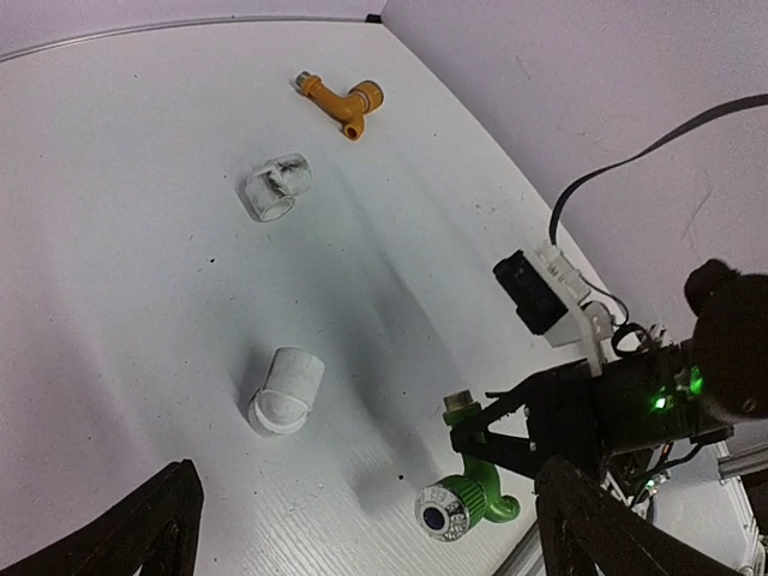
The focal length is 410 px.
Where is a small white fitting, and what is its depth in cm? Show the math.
Pixel: (281, 407)
Edges: (265, 383), (313, 406)
Size in pixels = √((313 - 265)² + (406 - 383)²) = 53 px
Actual size ≈ 3.1 cm
Distance from the camera = focal length × actual size / size in pixels = 410 × 3.1 / 53 = 24.0 cm
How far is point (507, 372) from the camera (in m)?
0.38
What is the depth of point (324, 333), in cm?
31.8
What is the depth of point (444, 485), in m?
0.23
